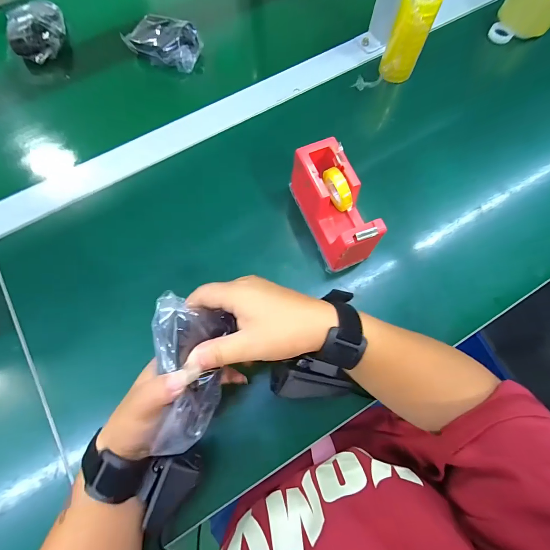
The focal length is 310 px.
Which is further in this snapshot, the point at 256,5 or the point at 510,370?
the point at 256,5

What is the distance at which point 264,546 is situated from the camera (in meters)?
0.239

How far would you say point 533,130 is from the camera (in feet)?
3.540

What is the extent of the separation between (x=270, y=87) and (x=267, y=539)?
53.2 cm

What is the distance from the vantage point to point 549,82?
107.5cm

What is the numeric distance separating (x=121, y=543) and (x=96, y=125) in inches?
29.90

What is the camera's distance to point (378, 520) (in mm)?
209

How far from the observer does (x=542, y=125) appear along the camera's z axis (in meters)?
1.045

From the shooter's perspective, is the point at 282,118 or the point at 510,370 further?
the point at 510,370

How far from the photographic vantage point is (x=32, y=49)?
47.2cm

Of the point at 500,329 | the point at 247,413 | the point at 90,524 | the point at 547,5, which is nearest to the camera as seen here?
the point at 90,524

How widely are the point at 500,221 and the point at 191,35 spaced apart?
0.638 meters

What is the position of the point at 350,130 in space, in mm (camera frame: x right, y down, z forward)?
(130, -251, 534)

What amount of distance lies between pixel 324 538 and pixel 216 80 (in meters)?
0.953

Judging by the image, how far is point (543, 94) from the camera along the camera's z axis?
1095 mm

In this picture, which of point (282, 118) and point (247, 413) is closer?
point (247, 413)

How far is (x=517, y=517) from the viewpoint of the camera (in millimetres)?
174

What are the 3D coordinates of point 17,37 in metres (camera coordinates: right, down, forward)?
(-0.383, -0.354, 0.458)

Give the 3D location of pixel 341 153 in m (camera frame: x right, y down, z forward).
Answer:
(0.072, -0.130, 0.331)

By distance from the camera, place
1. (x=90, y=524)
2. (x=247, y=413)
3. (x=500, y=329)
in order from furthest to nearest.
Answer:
(x=500, y=329)
(x=247, y=413)
(x=90, y=524)

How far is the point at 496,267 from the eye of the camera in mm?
608

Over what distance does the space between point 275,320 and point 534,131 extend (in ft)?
4.410

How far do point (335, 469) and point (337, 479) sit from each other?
1.6 cm
